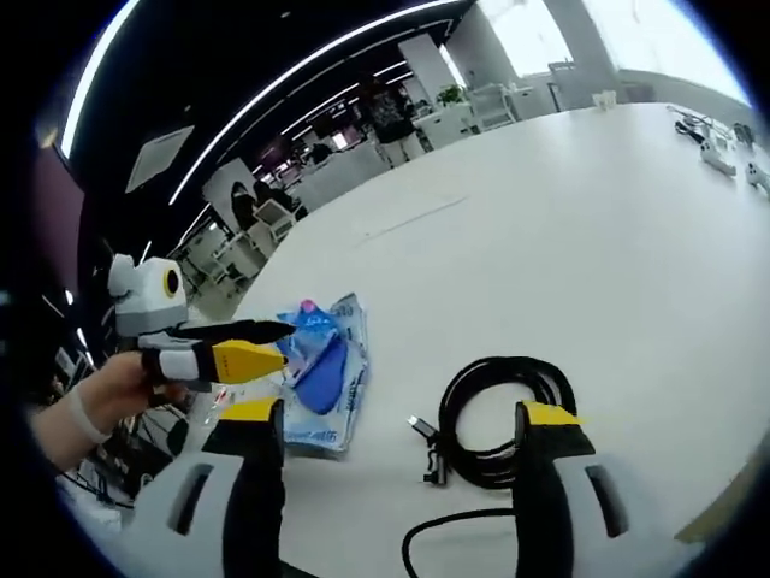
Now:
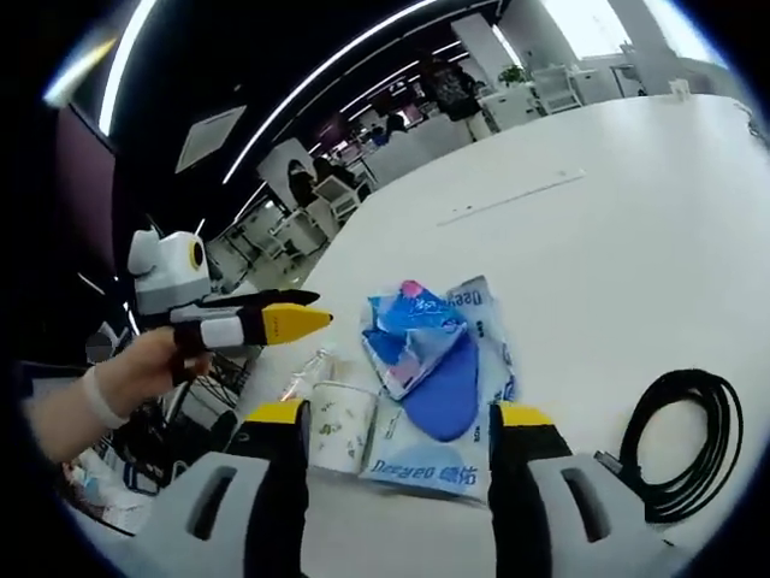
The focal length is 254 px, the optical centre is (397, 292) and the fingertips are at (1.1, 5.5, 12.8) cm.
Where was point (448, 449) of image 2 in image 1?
[321, 420]
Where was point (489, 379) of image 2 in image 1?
[350, 369]
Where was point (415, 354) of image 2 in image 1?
[300, 353]
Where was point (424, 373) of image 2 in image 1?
[309, 367]
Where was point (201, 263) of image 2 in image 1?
[176, 290]
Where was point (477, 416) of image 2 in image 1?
[340, 395]
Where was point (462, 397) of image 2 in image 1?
[332, 383]
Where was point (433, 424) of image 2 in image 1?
[312, 402]
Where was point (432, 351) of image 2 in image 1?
[313, 350]
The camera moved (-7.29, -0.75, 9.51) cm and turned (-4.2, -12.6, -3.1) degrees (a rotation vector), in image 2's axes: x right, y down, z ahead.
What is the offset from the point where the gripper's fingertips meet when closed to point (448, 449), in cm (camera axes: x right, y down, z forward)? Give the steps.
Same point in image 1: (321, 420)
Lens distortion: too large to triangulate
Depth: about 17.0 cm
Right of the camera: about 4.0 cm
Down from the camera: about 12.4 cm
Offset = (right, down, depth) - fingertips = (4.0, 12.4, 17.0) - (1.1, 5.5, 12.8) = (2.9, 6.9, 4.2) cm
Between the fingers? no
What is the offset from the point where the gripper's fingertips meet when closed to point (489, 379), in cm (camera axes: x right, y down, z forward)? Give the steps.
Same point in image 1: (350, 369)
Lens distortion: too large to triangulate
Depth: about 19.8 cm
Right of the camera: about 7.8 cm
Down from the camera: about 7.5 cm
Offset = (right, down, depth) - fingertips = (7.8, 7.5, 19.8) - (1.1, 5.5, 12.8) = (6.7, 2.0, 7.0) cm
Between the fingers? no
